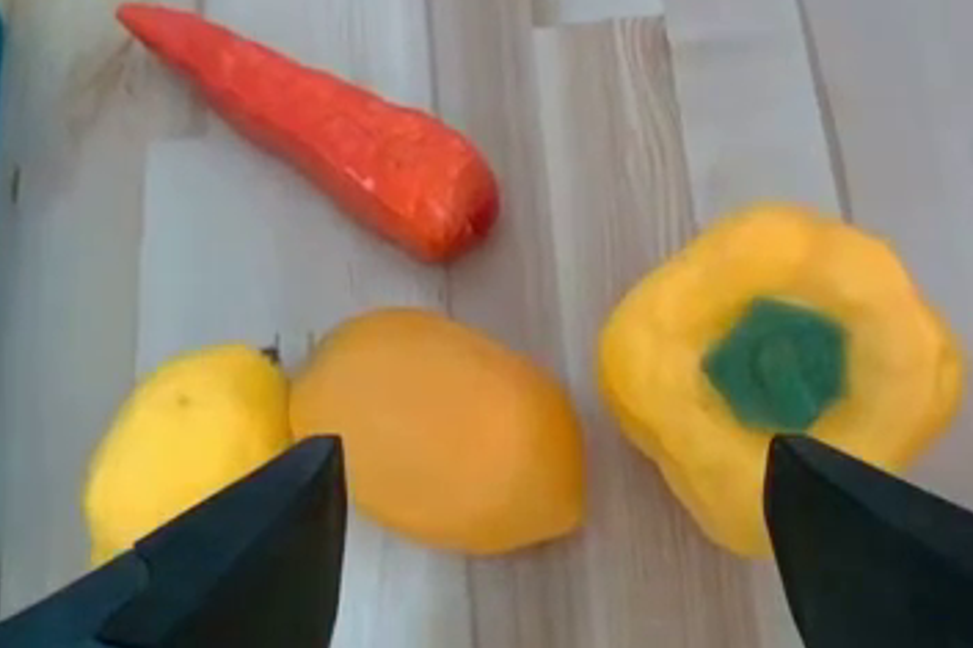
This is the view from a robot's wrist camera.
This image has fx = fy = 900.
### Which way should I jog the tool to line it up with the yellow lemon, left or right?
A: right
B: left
B

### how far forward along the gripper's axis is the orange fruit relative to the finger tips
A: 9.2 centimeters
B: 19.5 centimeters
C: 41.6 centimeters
A

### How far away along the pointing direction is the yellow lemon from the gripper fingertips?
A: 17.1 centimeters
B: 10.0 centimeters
B

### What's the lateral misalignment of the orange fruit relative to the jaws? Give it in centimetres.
left 1.8 centimeters

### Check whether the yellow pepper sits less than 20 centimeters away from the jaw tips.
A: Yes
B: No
A

